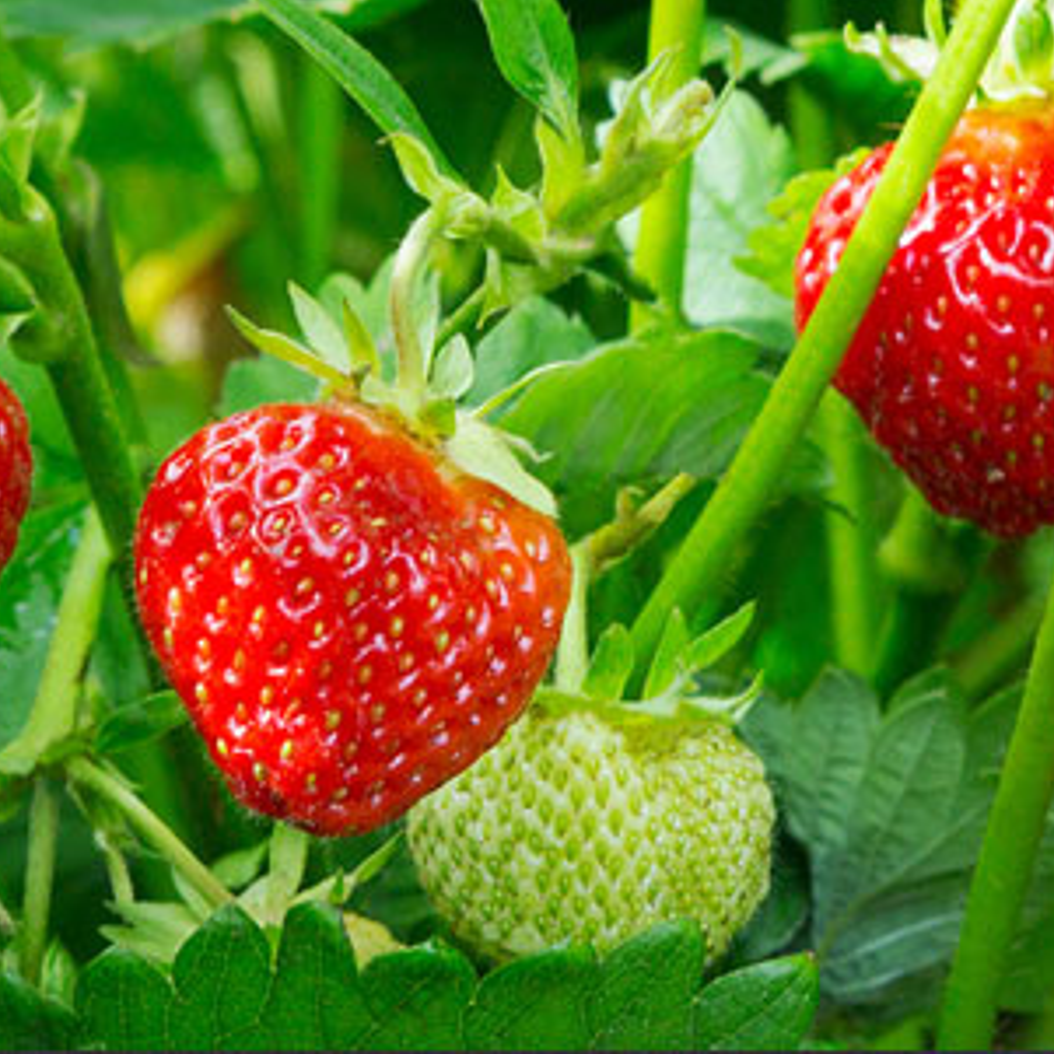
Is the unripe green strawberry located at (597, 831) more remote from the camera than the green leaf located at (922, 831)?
no

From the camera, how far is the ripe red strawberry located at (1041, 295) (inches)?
Its depth is about 12.5 inches.

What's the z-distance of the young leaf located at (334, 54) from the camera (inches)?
Around 11.5 inches.

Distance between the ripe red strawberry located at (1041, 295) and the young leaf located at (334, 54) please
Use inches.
It's about 2.4 inches.

